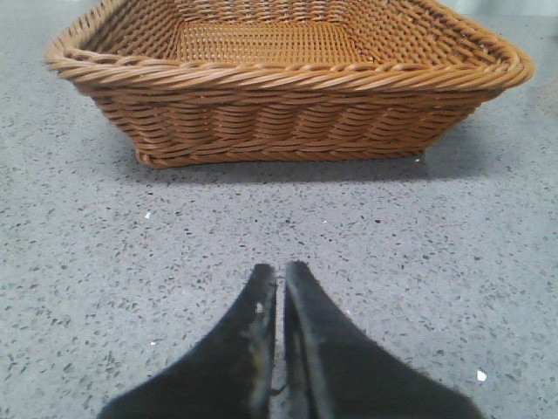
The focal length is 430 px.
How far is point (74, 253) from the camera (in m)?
0.186
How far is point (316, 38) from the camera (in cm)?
42.1
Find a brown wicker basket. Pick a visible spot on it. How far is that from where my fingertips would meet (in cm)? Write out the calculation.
Where the fingertips would meet: at (278, 314), depth ~ 11.6 cm
Brown wicker basket: at (288, 82), depth ~ 19.1 cm
Ahead = object depth - fingertip depth = 19.1 - 11.6 = 7.5 cm
Right of the fingertips ~ 0.4 cm
Down from the fingertips ~ -8.2 cm
Total distance = sqrt(ahead**2 + right**2 + down**2) = sqrt(7.5**2 + 0.4**2 + (-8.2)**2) = 11.1 cm
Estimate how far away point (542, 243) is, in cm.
20.4
